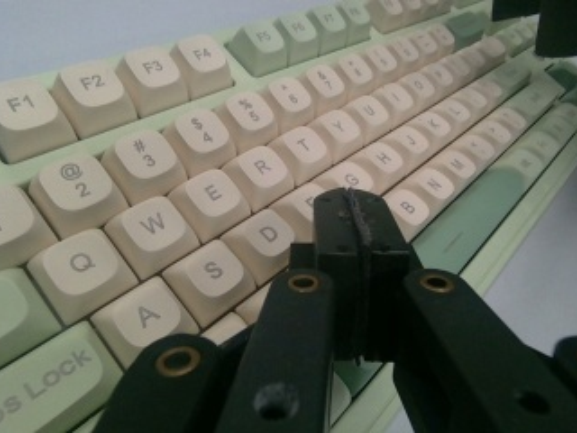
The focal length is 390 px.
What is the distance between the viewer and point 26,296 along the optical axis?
8.4cm

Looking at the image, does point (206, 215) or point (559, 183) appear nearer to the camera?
point (206, 215)

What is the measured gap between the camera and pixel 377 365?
9.4 centimetres

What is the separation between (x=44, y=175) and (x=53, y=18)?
12.6 centimetres

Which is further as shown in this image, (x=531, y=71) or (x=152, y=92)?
(x=531, y=71)

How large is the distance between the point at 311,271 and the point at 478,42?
0.671 feet

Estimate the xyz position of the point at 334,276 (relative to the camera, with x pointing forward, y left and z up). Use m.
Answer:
(0.077, -0.009, -0.012)

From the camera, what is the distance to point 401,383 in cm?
7.6

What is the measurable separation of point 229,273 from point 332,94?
8.3 cm

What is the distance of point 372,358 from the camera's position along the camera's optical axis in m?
0.080

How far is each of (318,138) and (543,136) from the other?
0.123 m

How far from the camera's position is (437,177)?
144 mm

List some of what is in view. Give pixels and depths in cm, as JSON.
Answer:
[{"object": "keys", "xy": [271, 240], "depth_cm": 10.9}]

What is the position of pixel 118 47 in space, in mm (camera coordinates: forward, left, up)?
(181, 78, 77)

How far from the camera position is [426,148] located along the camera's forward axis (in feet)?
0.498

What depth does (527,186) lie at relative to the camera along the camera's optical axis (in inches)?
6.32

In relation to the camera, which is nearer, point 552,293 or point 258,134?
point 258,134

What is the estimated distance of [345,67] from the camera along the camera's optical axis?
0.157 metres
